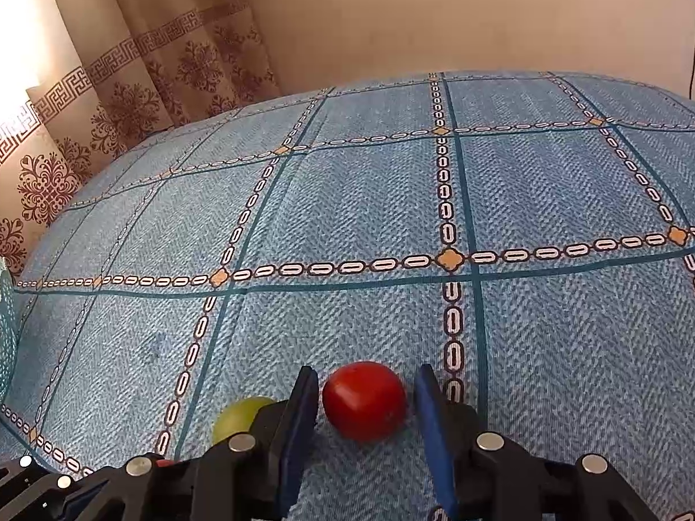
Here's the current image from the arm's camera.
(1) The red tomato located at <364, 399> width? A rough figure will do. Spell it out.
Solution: three centimetres
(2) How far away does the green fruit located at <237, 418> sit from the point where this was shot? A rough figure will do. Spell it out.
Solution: eleven centimetres
